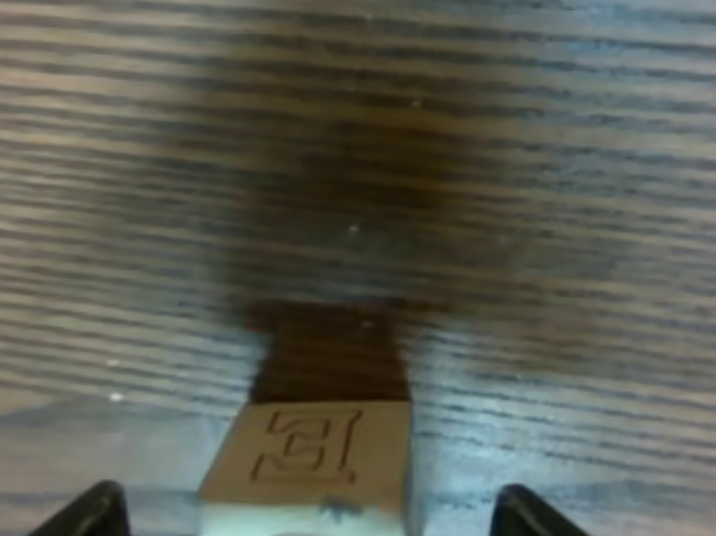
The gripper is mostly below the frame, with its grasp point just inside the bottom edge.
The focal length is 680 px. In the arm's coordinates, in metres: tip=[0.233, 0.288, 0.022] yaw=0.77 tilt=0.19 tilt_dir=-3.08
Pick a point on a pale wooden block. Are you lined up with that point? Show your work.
Pale wooden block: pixel (317, 447)
Spot straight below the gripper: (304, 520)
Gap right in the picture: about 0.000 m
Gap up in the picture: about 0.006 m
Picture right, in the arm's axes = (cos(yaw), sin(yaw)) = (cos(0.77), sin(0.77)) = (0.718, 0.696)
Picture up, in the arm's axes = (-sin(yaw), cos(yaw)) = (-0.696, 0.718)
Move = gap right * picture right + gap up * picture up = 0.000 * (0.718, 0.696) + 0.006 * (-0.696, 0.718) = (-0.004, 0.004) m
Target = tip + move = (0.233, 0.288) + (-0.004, 0.004) = (0.229, 0.292) m
Distance to move = sqrt((-0.004)^2 + 0.004^2) = 0.006 m
Lined up (within 0.02 m)? 0.006 < 0.02, so yes
